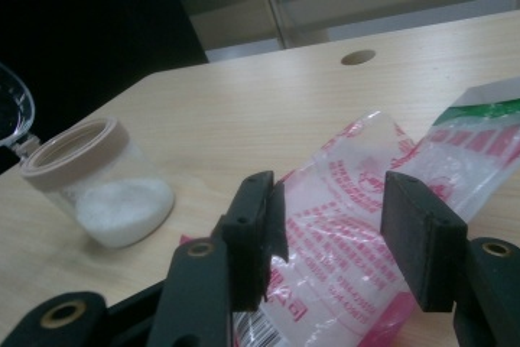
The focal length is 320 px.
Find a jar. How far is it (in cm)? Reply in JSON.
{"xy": [88, 169], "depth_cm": 23.3}
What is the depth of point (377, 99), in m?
0.344
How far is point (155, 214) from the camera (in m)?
0.284
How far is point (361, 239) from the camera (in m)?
0.147
